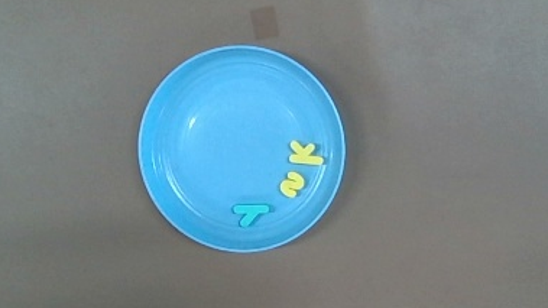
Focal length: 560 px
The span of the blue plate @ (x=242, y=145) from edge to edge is 8 inches.
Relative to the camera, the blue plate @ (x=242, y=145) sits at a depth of 22 inches.
